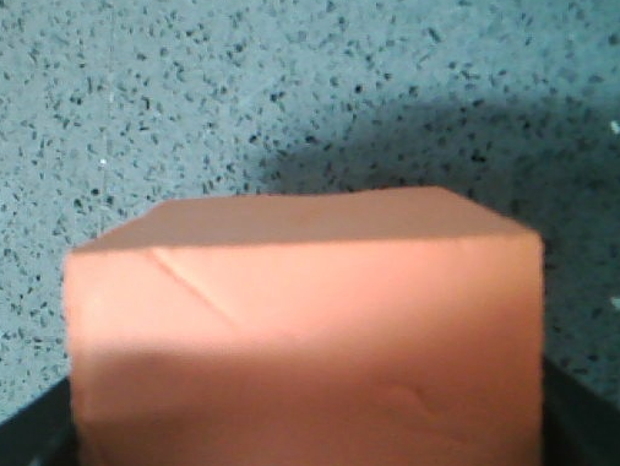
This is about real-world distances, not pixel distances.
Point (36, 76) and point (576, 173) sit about 14.7 centimetres from each other.
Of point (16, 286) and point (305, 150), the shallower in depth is point (305, 150).
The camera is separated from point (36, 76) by 17.3 centimetres.
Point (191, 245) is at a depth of 7.2 centimetres.
